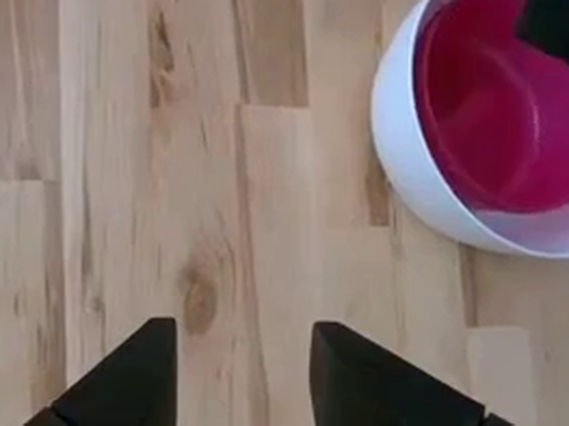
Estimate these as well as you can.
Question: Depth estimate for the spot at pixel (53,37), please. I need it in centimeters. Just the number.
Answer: 33

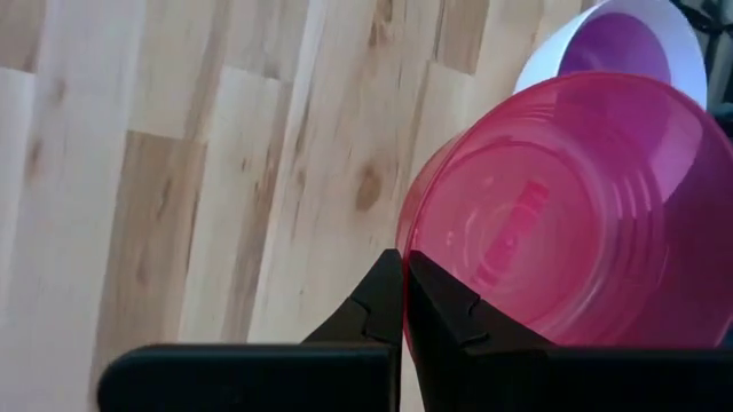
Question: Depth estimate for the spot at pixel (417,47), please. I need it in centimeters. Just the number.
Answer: 27

